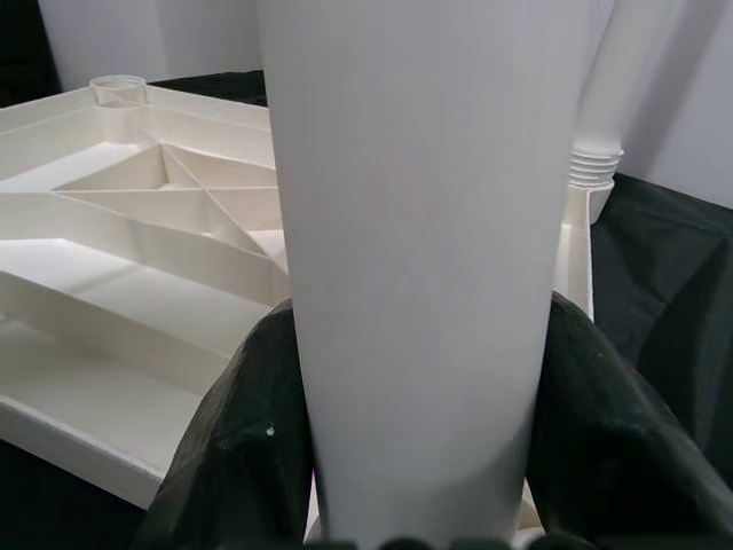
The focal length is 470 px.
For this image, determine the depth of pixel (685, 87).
~40.4 cm
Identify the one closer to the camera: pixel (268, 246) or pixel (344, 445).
Pixel (344, 445)
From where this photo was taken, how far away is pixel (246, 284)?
~26.0 cm
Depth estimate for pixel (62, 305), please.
~22.0 cm
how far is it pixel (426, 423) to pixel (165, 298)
~22.9 cm
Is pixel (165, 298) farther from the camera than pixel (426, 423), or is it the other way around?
Pixel (165, 298)
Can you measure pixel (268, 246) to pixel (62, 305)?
~12.0 cm
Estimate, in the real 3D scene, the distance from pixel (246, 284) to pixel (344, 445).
~20.6 cm
